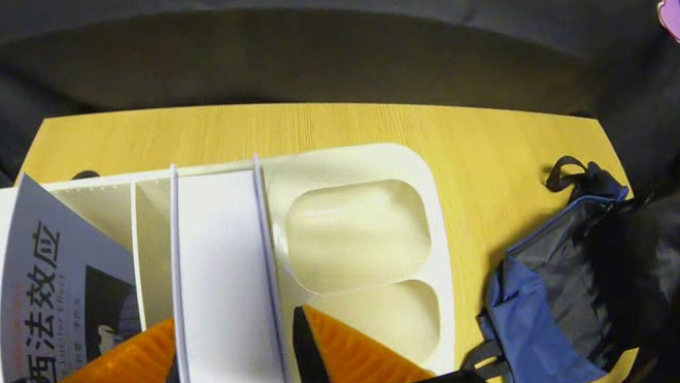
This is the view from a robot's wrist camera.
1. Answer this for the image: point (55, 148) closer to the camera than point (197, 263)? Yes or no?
No.
